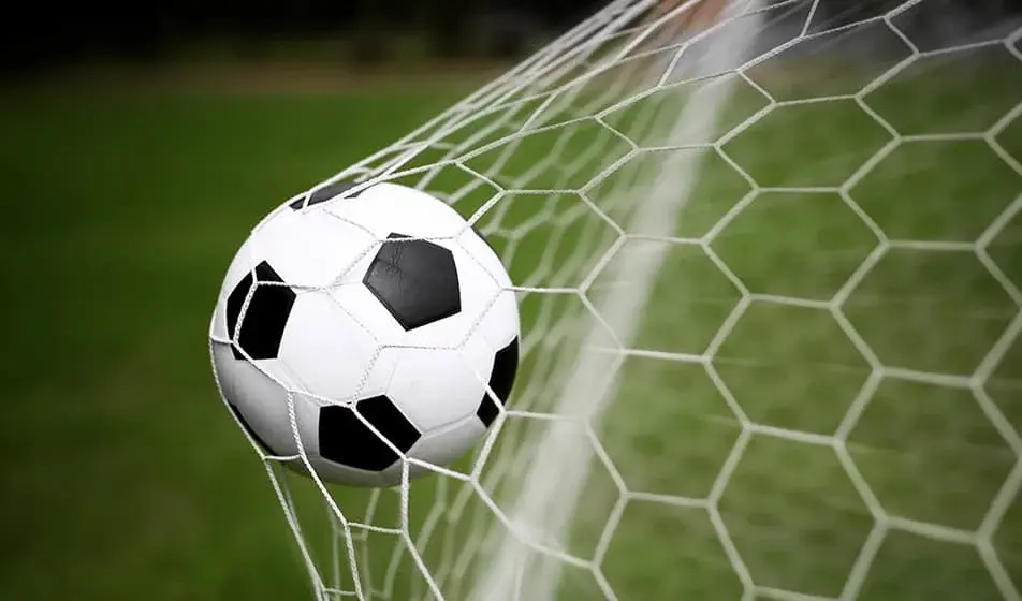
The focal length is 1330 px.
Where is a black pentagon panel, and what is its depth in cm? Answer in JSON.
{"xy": [362, 438], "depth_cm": 94.1}
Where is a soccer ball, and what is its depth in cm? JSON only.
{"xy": [365, 333], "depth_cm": 92.8}
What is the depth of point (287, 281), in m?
0.95
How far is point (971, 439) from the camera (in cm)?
124.6
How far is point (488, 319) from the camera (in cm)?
97.1
